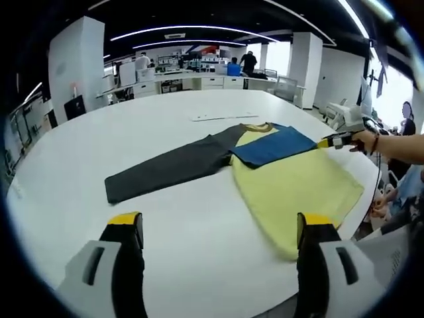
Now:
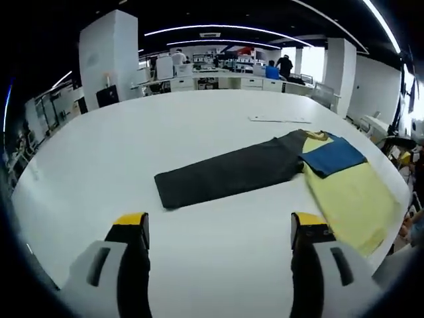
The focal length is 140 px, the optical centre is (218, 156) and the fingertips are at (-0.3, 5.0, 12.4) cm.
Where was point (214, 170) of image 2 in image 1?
[149, 170]
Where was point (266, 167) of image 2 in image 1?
[193, 163]
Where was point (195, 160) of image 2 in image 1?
[138, 162]
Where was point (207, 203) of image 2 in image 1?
[141, 197]
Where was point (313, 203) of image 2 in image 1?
[238, 194]
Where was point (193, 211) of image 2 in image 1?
[130, 203]
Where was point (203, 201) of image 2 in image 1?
[138, 195]
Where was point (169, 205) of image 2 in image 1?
[113, 200]
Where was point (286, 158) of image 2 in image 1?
[215, 153]
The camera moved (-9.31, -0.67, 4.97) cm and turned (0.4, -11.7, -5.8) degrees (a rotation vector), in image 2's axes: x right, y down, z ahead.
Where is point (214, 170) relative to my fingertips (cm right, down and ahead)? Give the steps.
Match in image 1: (149, 170)
Lens distortion: too large to triangulate
Estimated depth ≈ 27.8 cm
Right of the camera = (x − centre x) × depth ÷ focal length = (214 − 218) × 27.8 ÷ 140 = -0.8 cm
Down from the camera = (y − centre y) × depth ÷ focal length = (170 − 156) × 27.8 ÷ 140 = 2.8 cm
Offset = (right, down, depth) − fingertips = (-0.8, 2.8, 27.8) − (-0.3, 5.0, 12.4) = (-0.5, -2.2, 15.4) cm
If I closed now, would that point be between the fingertips? no
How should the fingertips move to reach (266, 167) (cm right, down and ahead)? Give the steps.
Match in image 1: (193, 163)
Lens distortion: small
Corrected for the turn = (193, 163) rotated by (-0.4, 11.7, 5.8) degrees = (221, 163)
Parallax in x = 221 − 266 = -45 px
Pixels from centre = 221 − 218 = 3 px
Depth = (focal length × move right − pixels from centre × move ahead) ÷ parallax = (140 × (-9.31) − 3 × 4.97) ÷ (-45) = (-1303.4 − 14.91) ÷ (-45) = -1318.31 ÷ (-45) = 29.3 cm
Right of the camera ≈ 10.6 cm
Down from the camera ≈ 2.4 cm
Offset = (right, down, depth) − fingertips = (10.6, 2.4, 29.3) − (-0.3, 5.0, 12.4) = (10.9, -2.6, 16.9) cm
If I closed now, would that point be between the fingertips? no
